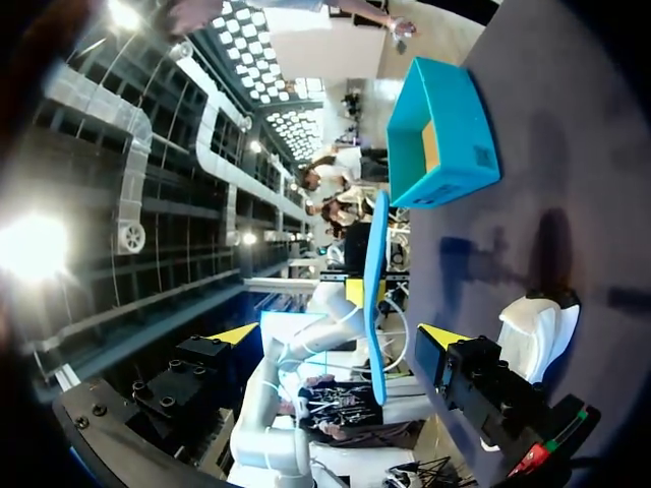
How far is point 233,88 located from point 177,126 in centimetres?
253.7

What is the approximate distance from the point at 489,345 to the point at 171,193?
16.411 feet

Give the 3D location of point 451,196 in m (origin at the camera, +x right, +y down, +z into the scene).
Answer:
(0.279, -0.133, 0.475)

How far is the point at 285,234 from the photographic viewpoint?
740.7cm

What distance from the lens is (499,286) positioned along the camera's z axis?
324mm

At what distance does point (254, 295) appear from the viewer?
6500mm

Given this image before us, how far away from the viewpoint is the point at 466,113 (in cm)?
30.3

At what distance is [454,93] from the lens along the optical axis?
0.995 ft

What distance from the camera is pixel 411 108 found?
0.51 metres

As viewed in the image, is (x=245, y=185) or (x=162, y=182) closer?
(x=162, y=182)

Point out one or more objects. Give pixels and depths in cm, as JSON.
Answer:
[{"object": "insole", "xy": [370, 289], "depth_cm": 19.1}]

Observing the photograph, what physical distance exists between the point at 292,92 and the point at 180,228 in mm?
5164

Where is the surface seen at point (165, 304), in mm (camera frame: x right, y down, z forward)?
(-3764, 1177, 3373)

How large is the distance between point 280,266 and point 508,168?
24.205 ft

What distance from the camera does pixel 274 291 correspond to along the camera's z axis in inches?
250.67

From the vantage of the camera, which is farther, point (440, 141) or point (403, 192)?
point (403, 192)

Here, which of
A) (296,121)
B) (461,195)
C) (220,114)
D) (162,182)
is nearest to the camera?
(461,195)

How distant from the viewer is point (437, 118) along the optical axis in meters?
0.30
